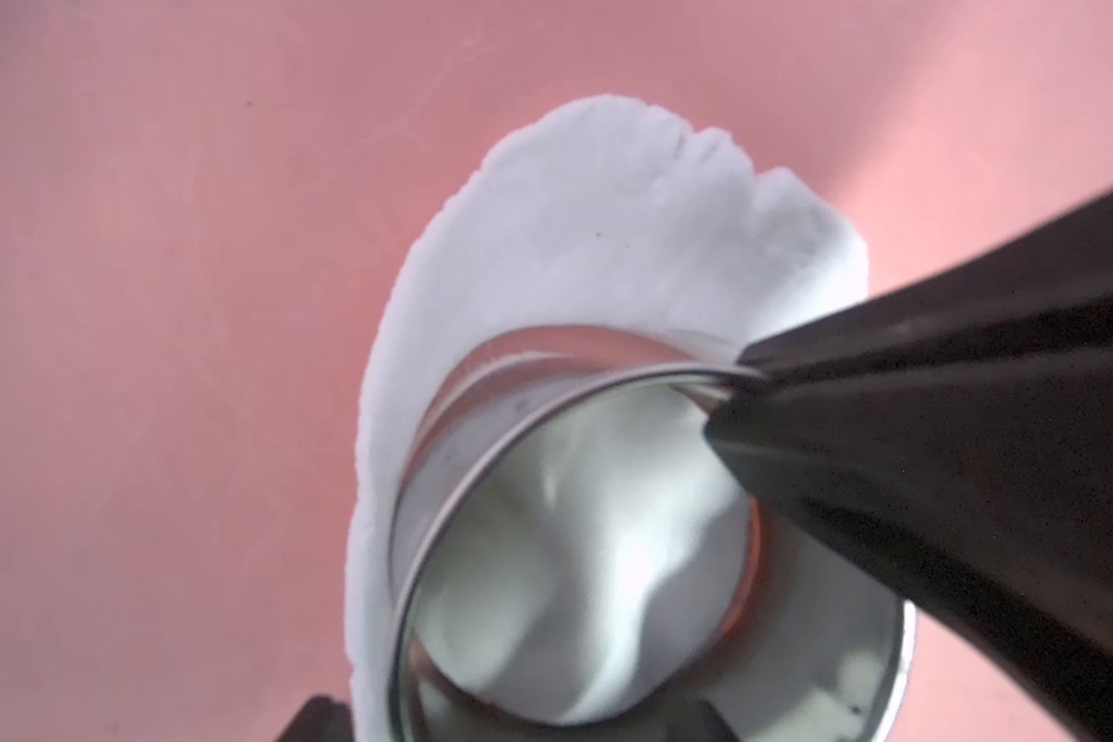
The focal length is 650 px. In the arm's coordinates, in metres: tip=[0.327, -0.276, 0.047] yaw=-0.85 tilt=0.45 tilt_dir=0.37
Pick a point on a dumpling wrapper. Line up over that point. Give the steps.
Dumpling wrapper: pixel (586, 576)
Where the gripper would land: (469, 551)
Gap right in the picture ≈ 0.020 m
Gap up in the picture ≈ 0.001 m
Picture right, in the arm's axes = (cos(yaw), sin(yaw)) = (cos(-0.85), sin(-0.85)) = (0.660, -0.751)
Picture up, in the arm's axes = (-sin(yaw), cos(yaw)) = (0.751, 0.660)
Move = gap right × picture right + gap up × picture up = 0.020 × (0.660, -0.751) + 0.001 × (0.751, 0.660) = (0.014, -0.014) m
Goal = tip + move = (0.327, -0.276) + (0.014, -0.014) = (0.341, -0.290) m
Length of the move = √(0.014² + (-0.014)²) = 0.01980 m
Lined up before moving (within 0.02 m)? 0.01980 < 0.02, so yes
